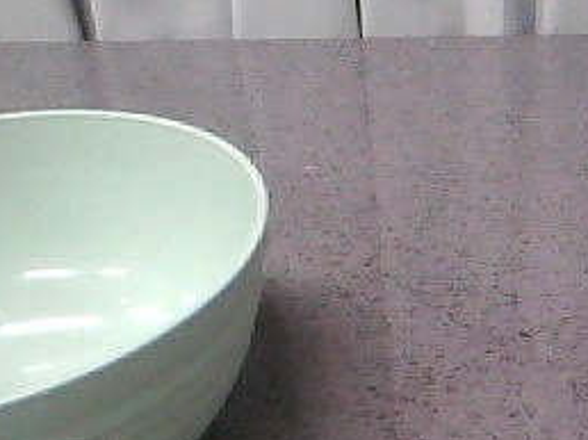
I'm trying to tell which is farther from the camera, point 160,5 or point 472,375.
Answer:
point 160,5
Please identify which of point 543,67 and point 554,251 is nearest the camera.
Answer:
point 554,251
In this picture, how far from the camera is point 415,363 in centimeters? No need to be exact.
Answer:
46 centimetres
Quick one: point 379,238 or point 194,1, which is farther out from the camera?
Answer:
point 194,1
I'd like to know the distance between point 194,1 and point 554,251. Answer in centimeters. No need to be exact.
Answer:
39 centimetres
